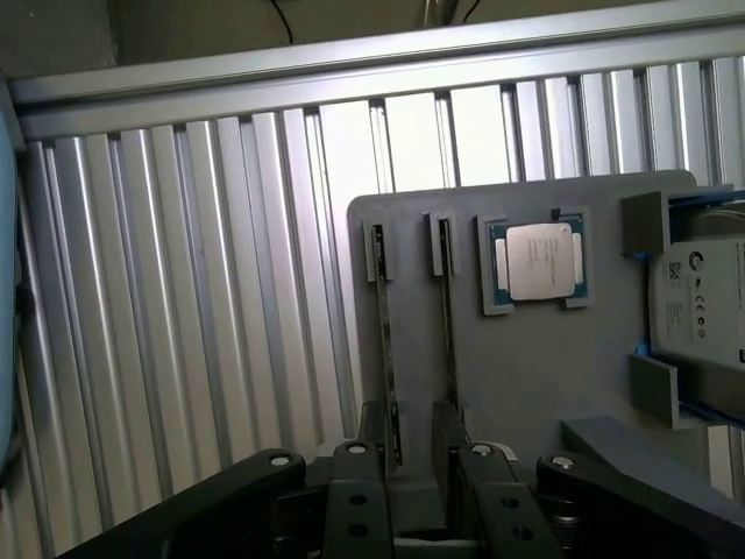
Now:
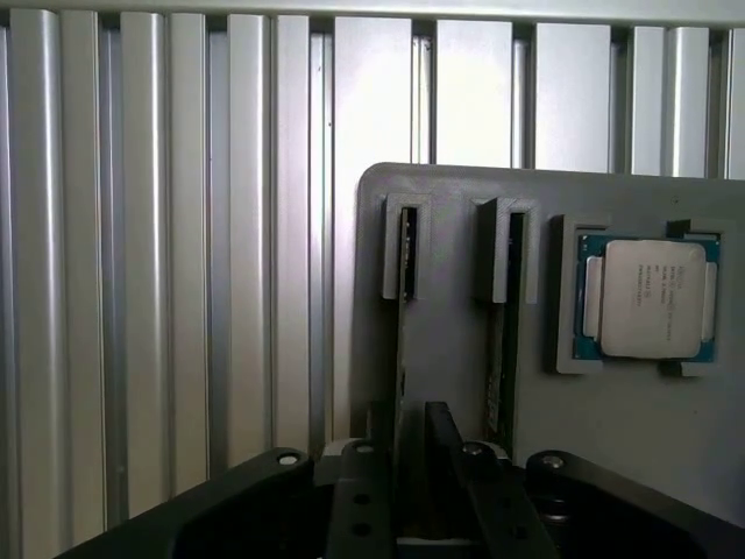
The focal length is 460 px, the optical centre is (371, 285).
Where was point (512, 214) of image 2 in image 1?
[440, 221]
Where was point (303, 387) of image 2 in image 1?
[328, 344]
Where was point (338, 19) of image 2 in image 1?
[321, 107]
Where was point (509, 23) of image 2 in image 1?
[431, 93]
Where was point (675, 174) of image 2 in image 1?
[556, 176]
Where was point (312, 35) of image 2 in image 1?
[306, 118]
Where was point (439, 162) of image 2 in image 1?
[396, 190]
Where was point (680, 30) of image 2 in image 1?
[547, 81]
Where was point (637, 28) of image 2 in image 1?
[518, 84]
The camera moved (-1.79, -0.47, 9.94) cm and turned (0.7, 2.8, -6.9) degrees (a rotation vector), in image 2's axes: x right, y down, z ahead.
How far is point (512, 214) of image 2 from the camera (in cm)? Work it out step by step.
In image 1: (440, 221)
Lens distortion: small
Corrected for the turn = (440, 221) rotated by (-0.7, -2.8, 6.9) degrees = (424, 234)
Parallax in x = 424 - 512 = -88 px
Pixels from centre = 424 - 371 = 53 px
Depth = (focal length · move right - pixels from centre · move ahead) / parallax = (460 · (-1.79) - 53 · 9.94) / (-88) = (-823.4 - 526.82) / (-88) = -1350.22 / (-88) = 15.3 cm
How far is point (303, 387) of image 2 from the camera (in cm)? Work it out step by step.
In image 1: (328, 344)
Lens distortion: small
Corrected for the turn = (328, 344) rotated by (-0.7, -2.8, 6.9) degrees = (298, 343)
Parallax in y = 343 - 387 = -44 px
Pixels from centre = 343 - 285 = 58 px
Depth = (focal length · move down - pixels from centre · move ahead) / parallax = (460 · (-0.47) - 58 · 9.94) / (-44) = (-216.2 - 576.52) / (-44) = -792.72 / (-44) = 18.0 cm
